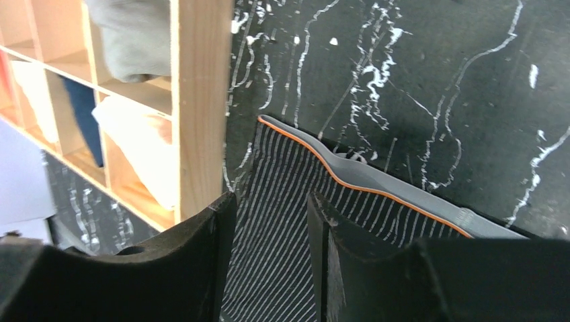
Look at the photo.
real distance the surface at (244, 147) to the surface at (197, 293)	17.4 centimeters
real distance the surface at (349, 21) to the surface at (347, 243)	14.2 centimeters
real distance the surface at (290, 58) to the surface at (113, 182)	22.5 centimeters
depth at the surface at (347, 243)	8.0 centimeters
the surface at (349, 21) depth (from camera)	17.1 centimeters
range offset the surface at (290, 58) behind the surface at (537, 33)	7.1 centimeters
the surface at (113, 182)-the surface at (244, 147) closer to camera	the surface at (244, 147)
the surface at (197, 293) depth from viewpoint	8.0 centimeters
